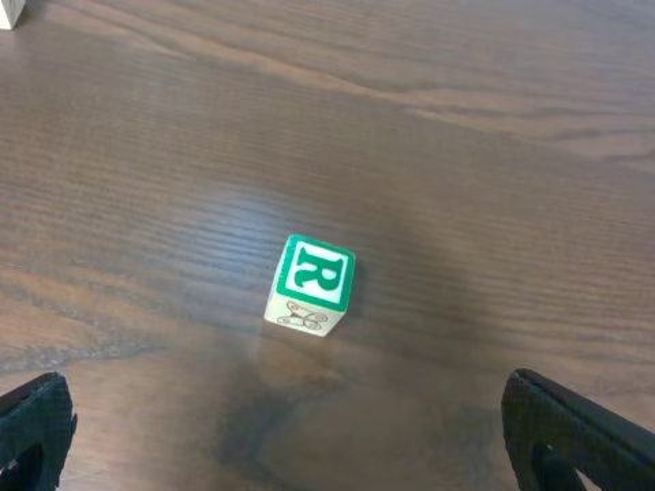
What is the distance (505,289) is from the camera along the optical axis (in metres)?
0.244

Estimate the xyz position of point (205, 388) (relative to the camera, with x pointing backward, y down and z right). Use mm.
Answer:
(-177, 58, -50)

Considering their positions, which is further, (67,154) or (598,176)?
(598,176)

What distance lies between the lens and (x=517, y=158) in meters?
0.301

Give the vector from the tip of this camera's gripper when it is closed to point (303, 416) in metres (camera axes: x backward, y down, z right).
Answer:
(-0.089, 0.036, 0.000)

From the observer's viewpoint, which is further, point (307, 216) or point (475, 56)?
point (475, 56)

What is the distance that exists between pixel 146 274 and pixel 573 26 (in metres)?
0.423

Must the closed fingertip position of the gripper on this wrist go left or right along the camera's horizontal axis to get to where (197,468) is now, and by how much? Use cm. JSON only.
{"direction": "left", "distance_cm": 3.9}

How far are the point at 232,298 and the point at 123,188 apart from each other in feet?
0.259

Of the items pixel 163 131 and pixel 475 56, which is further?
pixel 475 56

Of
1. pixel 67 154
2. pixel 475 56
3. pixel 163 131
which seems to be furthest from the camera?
pixel 475 56

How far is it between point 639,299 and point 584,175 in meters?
0.088

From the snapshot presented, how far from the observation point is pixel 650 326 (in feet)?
0.849

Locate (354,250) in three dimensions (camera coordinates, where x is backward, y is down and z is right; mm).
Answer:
(-230, 2, 13)

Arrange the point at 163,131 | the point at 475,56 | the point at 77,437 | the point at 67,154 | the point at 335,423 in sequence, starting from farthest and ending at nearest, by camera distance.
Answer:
the point at 475,56, the point at 163,131, the point at 67,154, the point at 335,423, the point at 77,437

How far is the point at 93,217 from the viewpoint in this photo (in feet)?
0.653

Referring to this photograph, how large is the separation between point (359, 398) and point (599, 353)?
0.134 metres

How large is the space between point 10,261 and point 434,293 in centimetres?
19.9

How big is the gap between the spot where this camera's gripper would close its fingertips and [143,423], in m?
0.098

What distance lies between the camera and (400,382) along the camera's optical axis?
20.2 cm

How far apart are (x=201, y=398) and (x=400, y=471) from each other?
0.086m

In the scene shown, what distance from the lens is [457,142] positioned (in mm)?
293

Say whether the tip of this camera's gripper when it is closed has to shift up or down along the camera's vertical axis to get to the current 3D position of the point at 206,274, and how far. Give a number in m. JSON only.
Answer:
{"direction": "up", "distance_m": 0.021}

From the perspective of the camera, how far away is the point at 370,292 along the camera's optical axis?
0.221m

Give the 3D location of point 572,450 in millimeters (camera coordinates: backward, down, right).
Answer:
(-75, 33, 39)

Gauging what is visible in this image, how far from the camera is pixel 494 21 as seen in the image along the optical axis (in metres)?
0.382

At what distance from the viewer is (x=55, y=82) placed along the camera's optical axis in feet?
0.759
